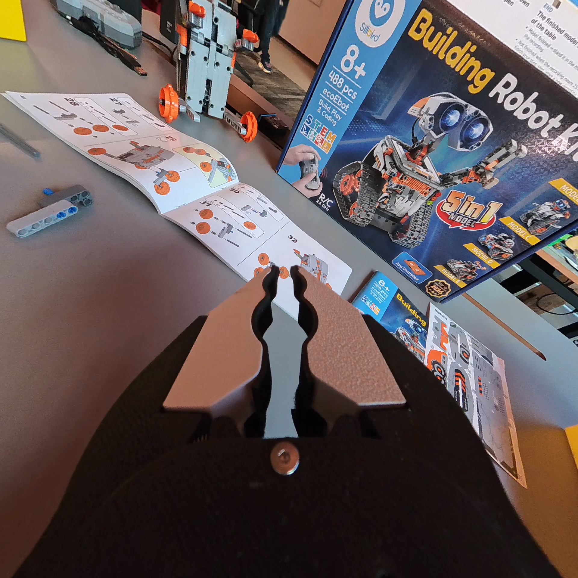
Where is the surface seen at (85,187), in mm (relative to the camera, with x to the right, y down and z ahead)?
(-172, -87, 206)

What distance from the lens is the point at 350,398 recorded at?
65 mm

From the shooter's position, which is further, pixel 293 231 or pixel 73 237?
pixel 293 231

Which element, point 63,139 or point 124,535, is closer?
point 124,535

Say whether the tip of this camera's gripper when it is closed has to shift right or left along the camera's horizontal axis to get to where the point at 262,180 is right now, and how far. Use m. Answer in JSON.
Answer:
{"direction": "left", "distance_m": 0.036}

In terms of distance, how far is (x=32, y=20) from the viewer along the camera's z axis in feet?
1.03

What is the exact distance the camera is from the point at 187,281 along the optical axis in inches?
7.78

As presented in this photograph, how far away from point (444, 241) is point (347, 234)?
125 millimetres

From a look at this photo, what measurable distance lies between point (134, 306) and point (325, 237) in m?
0.24

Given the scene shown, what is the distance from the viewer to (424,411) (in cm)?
6.2

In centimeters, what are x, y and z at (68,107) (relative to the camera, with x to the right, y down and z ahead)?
(-22.7, -18.7, 25.0)

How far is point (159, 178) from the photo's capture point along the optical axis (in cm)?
22.8

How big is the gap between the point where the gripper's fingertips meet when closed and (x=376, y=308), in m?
0.17

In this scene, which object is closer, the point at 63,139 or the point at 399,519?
the point at 399,519

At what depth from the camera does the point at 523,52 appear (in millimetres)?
290

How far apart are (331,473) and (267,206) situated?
0.29 meters

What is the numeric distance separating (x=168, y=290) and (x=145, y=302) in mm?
19

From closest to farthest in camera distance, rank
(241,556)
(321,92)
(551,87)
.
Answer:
1. (241,556)
2. (551,87)
3. (321,92)

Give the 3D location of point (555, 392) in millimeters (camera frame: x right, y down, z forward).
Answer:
(405, 157, 368)

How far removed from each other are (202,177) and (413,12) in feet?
0.82

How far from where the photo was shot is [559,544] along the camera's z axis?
8.30 inches

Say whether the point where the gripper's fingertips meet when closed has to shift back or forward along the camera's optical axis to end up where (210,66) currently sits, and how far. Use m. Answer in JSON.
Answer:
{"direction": "forward", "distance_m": 0.171}

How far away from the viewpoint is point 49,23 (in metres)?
0.33

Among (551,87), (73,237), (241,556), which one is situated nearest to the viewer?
(241,556)

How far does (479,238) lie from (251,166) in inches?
12.32

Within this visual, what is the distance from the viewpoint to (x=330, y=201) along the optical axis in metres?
0.35

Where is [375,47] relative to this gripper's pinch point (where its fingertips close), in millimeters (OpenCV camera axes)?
(90, -232, 94)
